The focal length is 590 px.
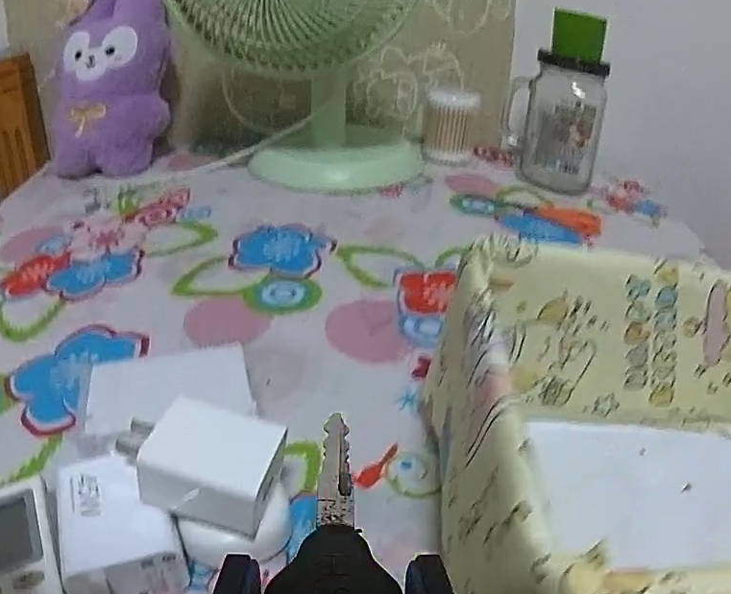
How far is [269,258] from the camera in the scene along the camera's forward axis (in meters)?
0.423

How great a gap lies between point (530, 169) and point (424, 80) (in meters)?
0.177

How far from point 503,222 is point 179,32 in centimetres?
42.5

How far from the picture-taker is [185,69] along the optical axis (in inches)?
25.27

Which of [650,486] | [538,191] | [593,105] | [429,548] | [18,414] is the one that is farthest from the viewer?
[538,191]

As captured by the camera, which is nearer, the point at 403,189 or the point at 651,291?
the point at 651,291

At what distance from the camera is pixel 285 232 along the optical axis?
0.463m

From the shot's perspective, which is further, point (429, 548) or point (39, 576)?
point (429, 548)

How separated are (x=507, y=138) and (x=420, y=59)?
5.65 inches

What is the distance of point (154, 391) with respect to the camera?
0.254m

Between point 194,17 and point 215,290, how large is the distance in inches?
9.98

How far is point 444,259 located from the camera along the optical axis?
435 millimetres

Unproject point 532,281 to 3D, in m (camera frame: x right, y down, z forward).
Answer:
(0.067, -0.008, 0.234)

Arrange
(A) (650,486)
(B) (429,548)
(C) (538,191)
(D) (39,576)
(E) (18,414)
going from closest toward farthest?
(D) (39,576) < (B) (429,548) < (A) (650,486) < (E) (18,414) < (C) (538,191)

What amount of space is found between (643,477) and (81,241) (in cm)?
44.1

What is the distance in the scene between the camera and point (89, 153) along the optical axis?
57.5cm

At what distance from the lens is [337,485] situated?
0.455 feet

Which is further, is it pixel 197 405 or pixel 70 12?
pixel 70 12

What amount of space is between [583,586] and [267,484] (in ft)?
0.425

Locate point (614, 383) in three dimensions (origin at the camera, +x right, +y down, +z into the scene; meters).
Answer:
(0.115, 0.036, 0.255)

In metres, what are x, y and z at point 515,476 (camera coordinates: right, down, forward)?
(0.035, 0.040, 0.129)

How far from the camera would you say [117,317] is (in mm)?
358

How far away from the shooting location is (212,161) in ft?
2.017
